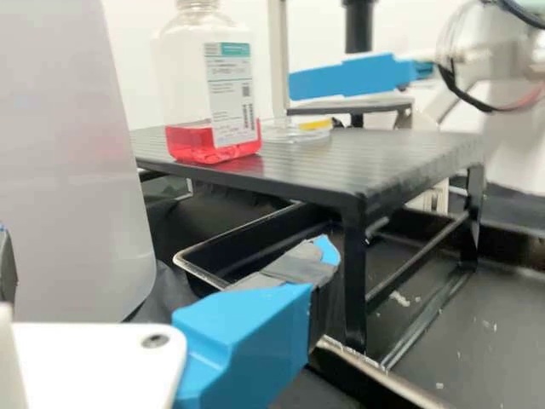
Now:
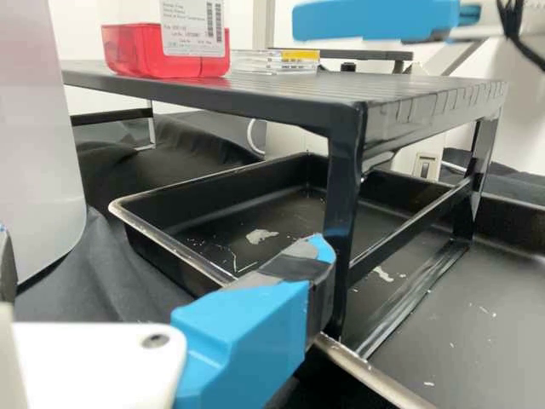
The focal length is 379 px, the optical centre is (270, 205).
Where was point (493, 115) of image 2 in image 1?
[479, 160]
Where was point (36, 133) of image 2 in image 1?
[121, 210]
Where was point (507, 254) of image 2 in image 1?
[510, 273]
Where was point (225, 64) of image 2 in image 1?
[258, 144]
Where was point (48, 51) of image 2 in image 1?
[127, 149]
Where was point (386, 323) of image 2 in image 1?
[404, 340]
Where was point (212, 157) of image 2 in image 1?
[244, 200]
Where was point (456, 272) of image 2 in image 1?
[463, 292]
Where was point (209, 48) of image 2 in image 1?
[246, 136]
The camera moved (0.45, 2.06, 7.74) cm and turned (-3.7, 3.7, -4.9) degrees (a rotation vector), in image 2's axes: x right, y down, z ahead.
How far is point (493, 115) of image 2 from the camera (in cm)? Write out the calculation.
Match in image 1: (479, 160)
Lens distortion: small
Without the rotation = (479, 160) rotated by (3.7, -3.7, 4.9) degrees = (454, 154)
Parallax in x = 454 − 493 = -39 px
Pixels from centre = 454 − 270 = 184 px
Depth = (focal length × move right − pixels from centre × move ahead) ÷ parallax = (379 × 0.45 − 184 × 7.74) ÷ (-39) = (170.55 − 1424.16) ÷ (-39) = -1253.61 ÷ (-39) = 32.1 cm
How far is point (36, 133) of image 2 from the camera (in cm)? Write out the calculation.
Match in image 1: (121, 210)
Lens distortion: small
Without the rotation = (121, 210) rotated by (3.7, -3.7, 4.9) degrees = (93, 171)
Parallax in x = 93 − 36 = 57 px
Pixels from centre = 93 − 270 = -177 px
Depth = (focal length × move right − pixels from centre × move ahead) ÷ parallax = (379 × 0.45 − (-177) × 7.74) ÷ 57 = (170.55 − (-1369.98)) ÷ 57 = 1540.53 ÷ 57 = 27.0 cm
